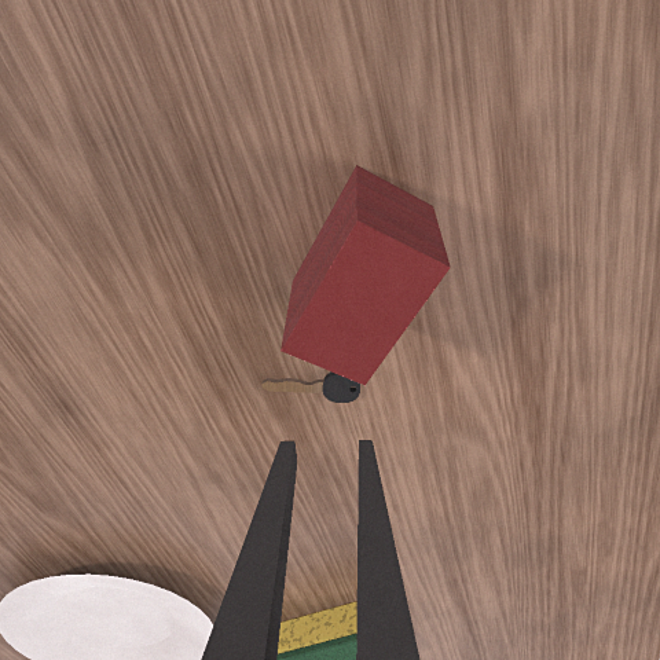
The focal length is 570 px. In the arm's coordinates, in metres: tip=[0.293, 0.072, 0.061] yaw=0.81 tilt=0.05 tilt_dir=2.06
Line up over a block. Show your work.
Block: pixel (363, 278)
Going straight down, the gripper lands at: (336, 274)
Error right in the picture ≈ 0.010 m
Error up in the picture ≈ -0.002 m
Picture right, in the arm's axes = (cos(yaw), sin(yaw)) = (cos(0.81), sin(0.81)) = (0.689, 0.724)
Picture up, in the arm's axes = (-sin(yaw), cos(yaw)) = (-0.724, 0.689)
Move = error right · picture right + error up · picture up = 0.010 · (0.689, 0.724) + (-0.002) · (-0.724, 0.689) = (0.008, 0.006) m
New position = tip + move = (0.293, 0.072) + (0.008, 0.006) = (0.301, 0.078) m
Length of the move = √(0.008² + 0.006²) = 0.010 m
Lined up already (within 0.02 m)? 0.010 < 0.02, so yes
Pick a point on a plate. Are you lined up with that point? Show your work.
Plate: pixel (101, 620)
Going straight down, the gripper lands at: (336, 274)
Error right in the picture ≈ -0.194 m
Error up in the picture ≈ -0.330 m
Picture right, in the arm's axes = (cos(yaw), sin(yaw)) = (cos(0.81), sin(0.81)) = (0.689, 0.724)
Picture up, in the arm's axes = (-sin(yaw), cos(yaw)) = (-0.724, 0.689)
Move = error right · picture right + error up · picture up = -0.194 · (0.689, 0.724) + (-0.330) · (-0.724, 0.689) = (0.105, -0.368) m
New position = tip + move = (0.293, 0.072) + (0.105, -0.368) = (0.398, -0.296) m
Length of the move = √(0.105² + (-0.368)²) = 0.383 m
Lined up (within 0.02 m)? 0.383 ≥ 0.02, so no
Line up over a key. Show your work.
Key: pixel (326, 387)
Going straight down, the gripper lands at: (336, 274)
Error right in the picture ≈ -0.011 m
Error up in the picture ≈ -0.099 m
Picture right, in the arm's axes = (cos(yaw), sin(yaw)) = (cos(0.81), sin(0.81)) = (0.689, 0.724)
Picture up, in the arm's axes = (-sin(yaw), cos(yaw)) = (-0.724, 0.689)
Move = error right · picture right + error up · picture up = -0.011 · (0.689, 0.724) + (-0.099) · (-0.724, 0.689) = (0.064, -0.076) m
New position = tip + move = (0.293, 0.072) + (0.064, -0.076) = (0.357, -0.004) m
Length of the move = √(0.064² + (-0.076)²) = 0.099 m
Lined up already (within 0.02 m)? 0.099 ≥ 0.02, so no
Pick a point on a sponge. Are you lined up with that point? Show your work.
Sponge: pixel (321, 635)
Going straight down, the gripper lands at: (336, 274)
Error right in the picture ≈ -0.026 m
Error up in the picture ≈ -0.327 m
Picture right, in the arm's axes = (cos(yaw), sin(yaw)) = (cos(0.81), sin(0.81)) = (0.689, 0.724)
Picture up, in the arm's axes = (-sin(yaw), cos(yaw)) = (-0.724, 0.689)
Move = error right · picture right + error up · picture up = -0.026 · (0.689, 0.724) + (-0.327) · (-0.724, 0.689) = (0.219, -0.244) m
New position = tip + move = (0.293, 0.072) + (0.219, -0.244) = (0.512, -0.172) m
Length of the move = √(0.219² + (-0.244)²) = 0.328 m
Lined up (within 0.02 m)? 0.328 ≥ 0.02, so no
